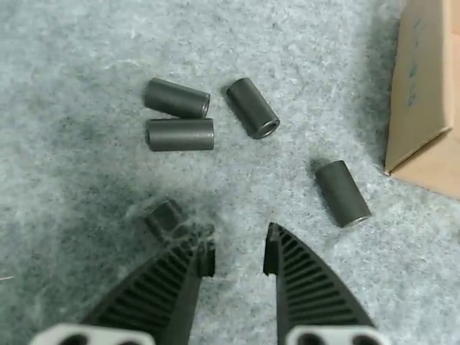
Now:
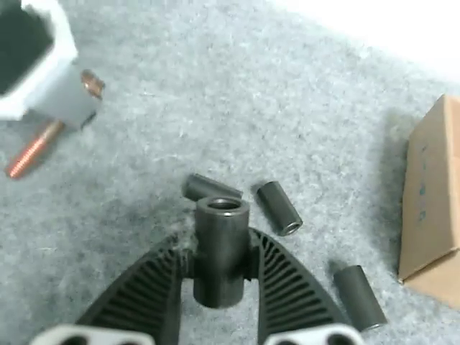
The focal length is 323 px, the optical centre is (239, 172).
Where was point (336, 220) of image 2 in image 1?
[317, 116]
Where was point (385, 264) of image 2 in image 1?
[371, 157]
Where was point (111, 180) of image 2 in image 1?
[57, 95]
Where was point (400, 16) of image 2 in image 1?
out of view
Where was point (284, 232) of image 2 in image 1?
[260, 134]
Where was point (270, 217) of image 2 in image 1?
[243, 119]
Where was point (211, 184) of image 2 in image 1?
[172, 88]
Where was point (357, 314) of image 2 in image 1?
[340, 210]
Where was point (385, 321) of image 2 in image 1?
[369, 214]
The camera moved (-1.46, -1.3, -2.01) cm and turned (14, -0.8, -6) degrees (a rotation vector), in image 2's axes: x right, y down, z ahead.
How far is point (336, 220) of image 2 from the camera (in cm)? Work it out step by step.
Same point in image 1: (317, 116)
Lens distortion: small
Without the rotation = (317, 116) rotated by (-14, 0.8, 6) degrees = (322, 204)
Parallax in y = 204 - 220 = -16 px
Pixels from centre = 204 - 172 = 32 px
Depth = (focal length * move down - pixels from centre * move ahead) / parallax = (323 * (-1.3) - 32 * (-2.01)) / (-16) = (-419.9 - (-64.32)) / (-16) = -355.58 / (-16) = 22.2 cm
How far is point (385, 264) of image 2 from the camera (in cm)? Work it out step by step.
Same point in image 1: (371, 157)
Lens distortion: small
Without the rotation = (371, 157) rotated by (-14, 0.8, 6) degrees = (376, 252)
Parallax in y = 252 - 264 = -12 px
Pixels from centre = 252 - 172 = 80 px
Depth = (focal length * move down - pixels from centre * move ahead) / parallax = (323 * (-1.3) - 80 * (-2.01)) / (-12) = (-419.9 - (-160.8)) / (-12) = -259.1 / (-12) = 21.6 cm
